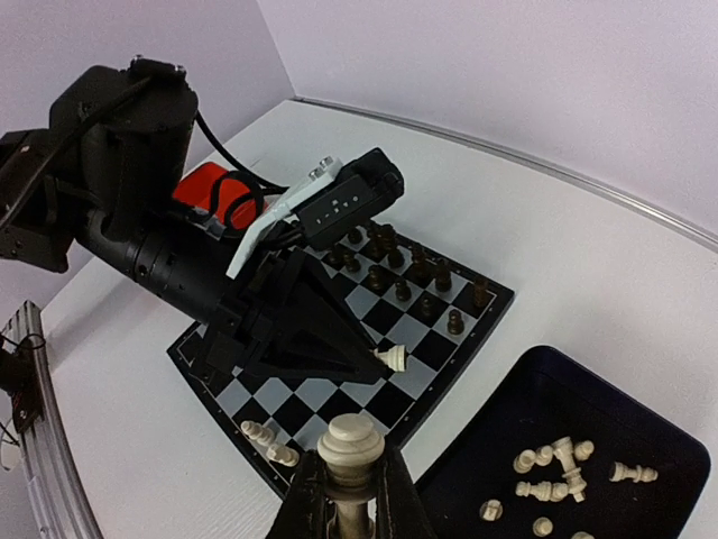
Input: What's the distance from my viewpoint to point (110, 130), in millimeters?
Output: ~131 mm
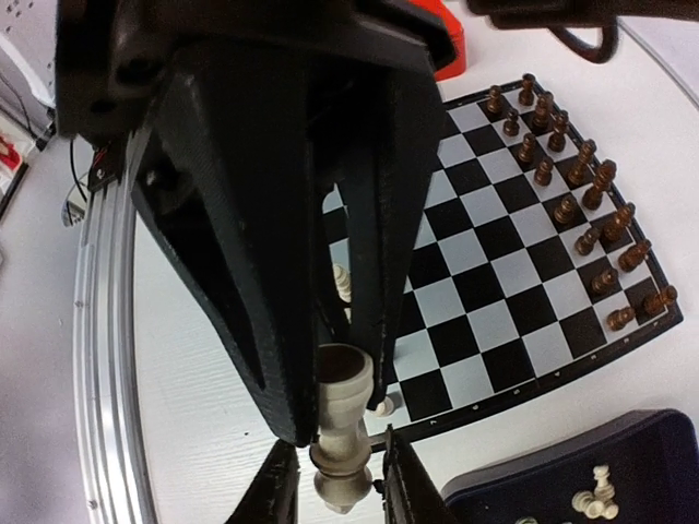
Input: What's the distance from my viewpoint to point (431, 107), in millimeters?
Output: ~80 mm
